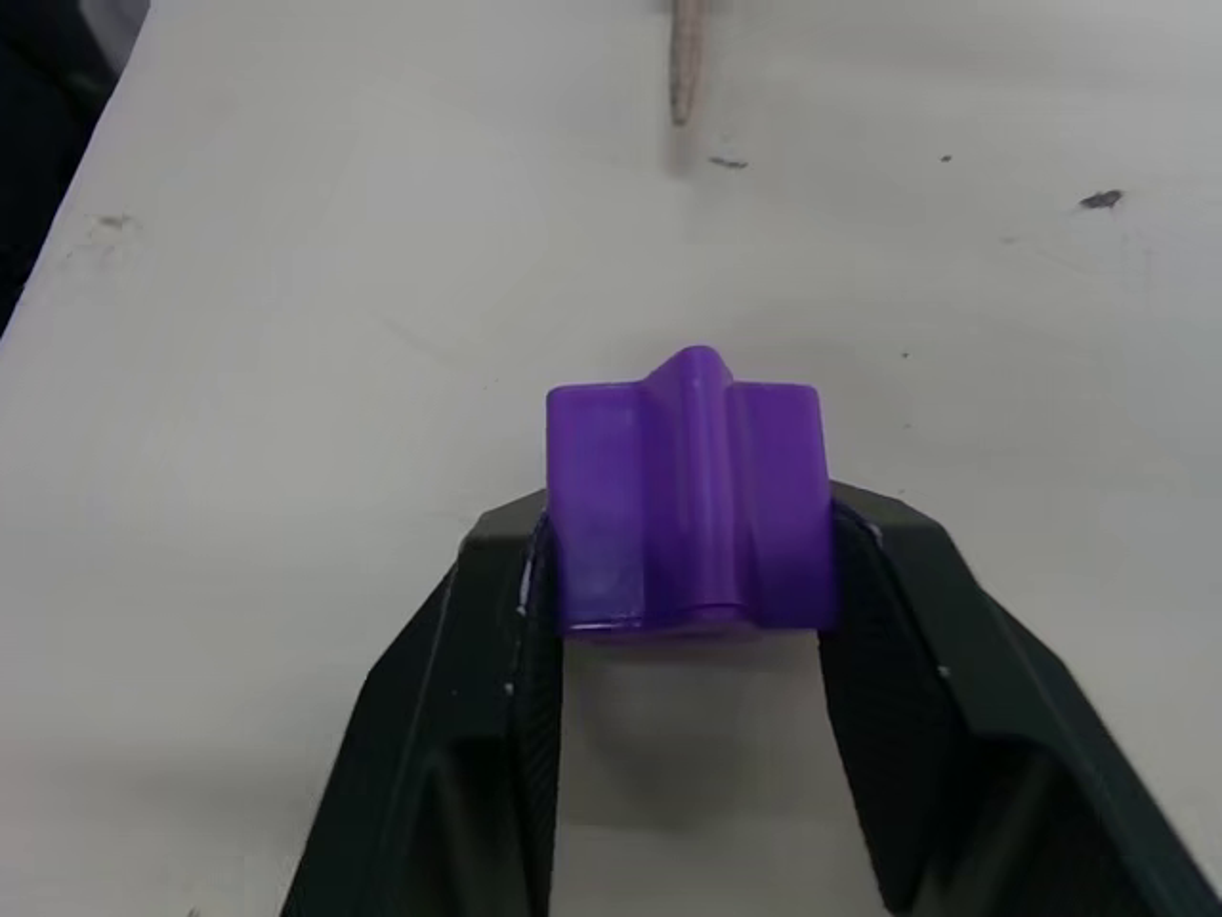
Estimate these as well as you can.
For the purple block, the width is 1.2 inches.
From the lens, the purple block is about 2.9 inches away.
